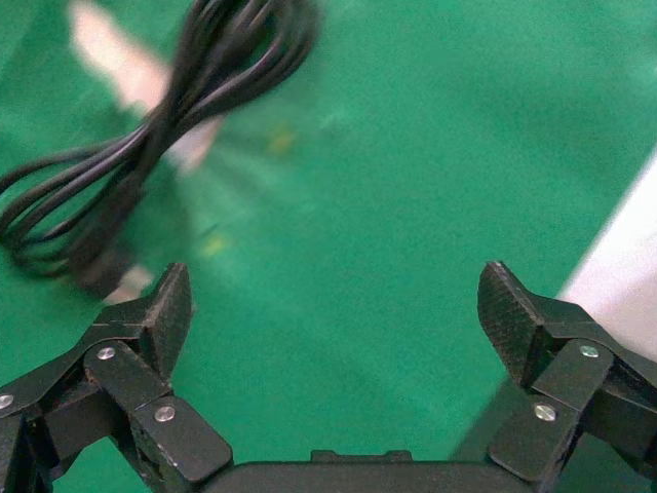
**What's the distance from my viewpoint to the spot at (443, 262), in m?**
About 0.266 m.

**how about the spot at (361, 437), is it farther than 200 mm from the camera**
Yes.

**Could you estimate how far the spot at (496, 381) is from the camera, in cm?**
About 27.1 cm.

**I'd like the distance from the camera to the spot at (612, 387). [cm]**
About 10.3 cm.

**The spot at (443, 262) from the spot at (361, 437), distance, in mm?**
About 114 mm.

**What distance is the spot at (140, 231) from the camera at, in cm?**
About 24.4 cm.

